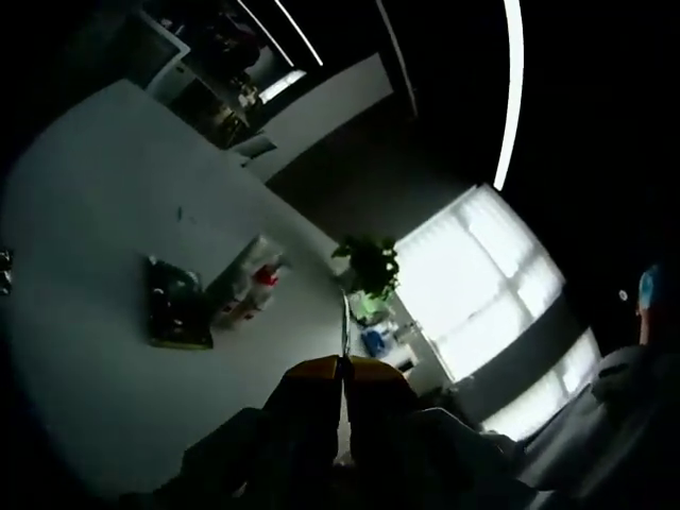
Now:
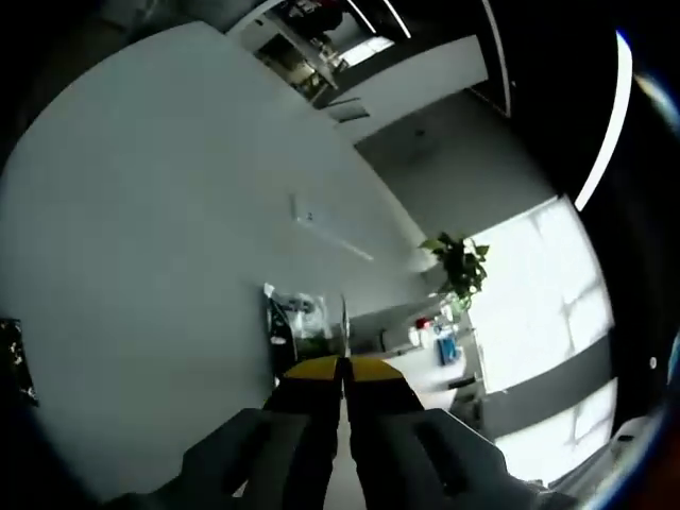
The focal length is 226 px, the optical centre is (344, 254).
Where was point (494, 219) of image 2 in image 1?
[415, 221]
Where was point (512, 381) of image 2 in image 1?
[476, 366]
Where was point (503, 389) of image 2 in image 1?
[468, 375]
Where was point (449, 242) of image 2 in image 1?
[355, 244]
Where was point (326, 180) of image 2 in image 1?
[219, 202]
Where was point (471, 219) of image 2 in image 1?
[392, 227]
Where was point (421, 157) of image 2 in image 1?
[337, 180]
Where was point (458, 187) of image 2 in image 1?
[375, 200]
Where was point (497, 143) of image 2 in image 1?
[409, 151]
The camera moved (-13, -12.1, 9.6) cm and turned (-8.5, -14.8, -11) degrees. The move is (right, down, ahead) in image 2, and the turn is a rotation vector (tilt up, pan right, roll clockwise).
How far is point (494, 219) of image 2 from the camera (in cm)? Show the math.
Same point in image 1: (415, 221)
Lens distortion: too large to triangulate
Depth ≈ 214.0 cm
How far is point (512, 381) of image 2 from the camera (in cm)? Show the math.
Same point in image 1: (476, 366)
Lens distortion: too large to triangulate
Depth ≈ 158.9 cm
